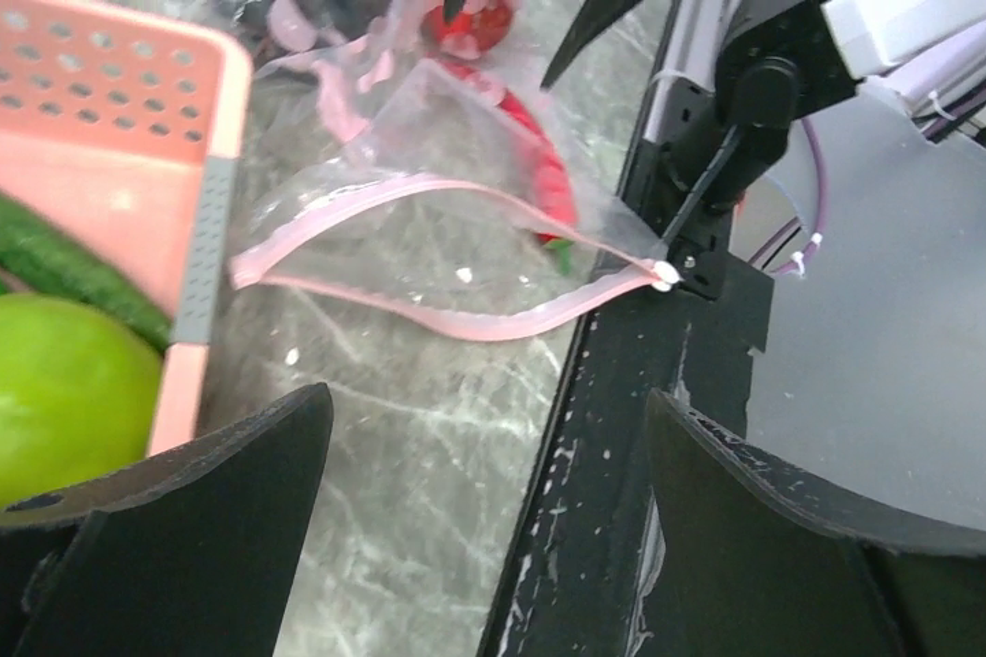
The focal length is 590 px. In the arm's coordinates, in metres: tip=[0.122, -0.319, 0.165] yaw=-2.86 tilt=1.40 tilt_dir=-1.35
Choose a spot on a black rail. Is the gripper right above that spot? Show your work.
Black rail: pixel (590, 452)
Going straight down, the gripper lands at: (388, 516)
Gap right in the image ~ 0.106 m
Gap up in the image ~ 0.042 m
Image right, in the arm's axes = (cos(yaw), sin(yaw)) = (cos(-2.86), sin(-2.86)) = (-0.961, -0.278)
Image up, in the arm's axes = (-sin(yaw), cos(yaw)) = (0.278, -0.961)
Move = gap right * image right + gap up * image up = 0.106 * (-0.961, -0.278) + 0.042 * (0.278, -0.961) = (-0.090, -0.070) m
Goal = tip + move = (0.122, -0.319) + (-0.090, -0.070) = (0.032, -0.389) m
Distance to move = sqrt((-0.090)**2 + (-0.070)**2) = 0.114 m
Lined up (within 0.02 m)? 0.114 >= 0.02, so no
